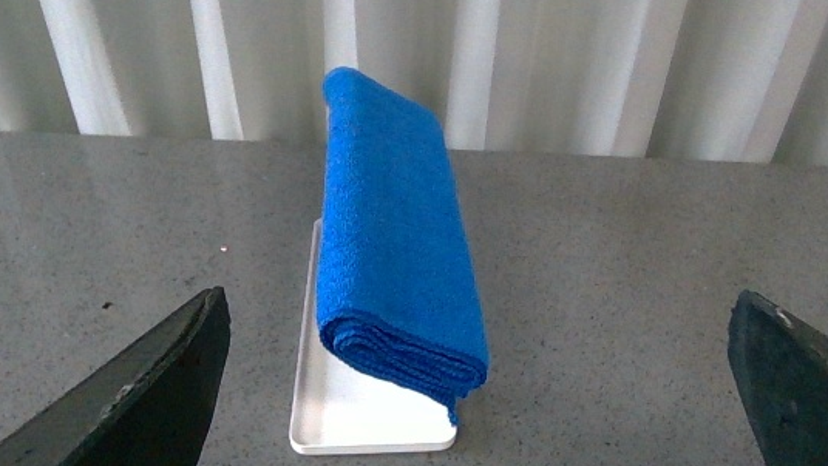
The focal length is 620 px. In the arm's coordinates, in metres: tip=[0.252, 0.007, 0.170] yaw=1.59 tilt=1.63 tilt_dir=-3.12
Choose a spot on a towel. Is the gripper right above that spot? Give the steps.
Towel: at (394, 230)
Spot straight below the gripper: below the image
Error right in the image ≈ -0.018 m
Error up in the image ≈ 0.228 m
Image right, in the arm's axes = (cos(yaw), sin(yaw)) = (cos(1.59), sin(1.59)) = (-0.019, 1.000)
Image up, in the arm's axes = (-sin(yaw), cos(yaw)) = (-1.000, -0.019)
Move = error right × image right + error up × image up = -0.018 × (-0.019, 1.000) + 0.228 × (-1.000, -0.019) = (-0.228, -0.022) m
Goal = tip + move = (0.252, 0.007) + (-0.228, -0.022) = (0.024, -0.015) m
Length of the move = √((-0.228)² + (-0.022)²) = 0.229 m
Lined up (within 0.02 m)? 0.229 ≥ 0.02, so no
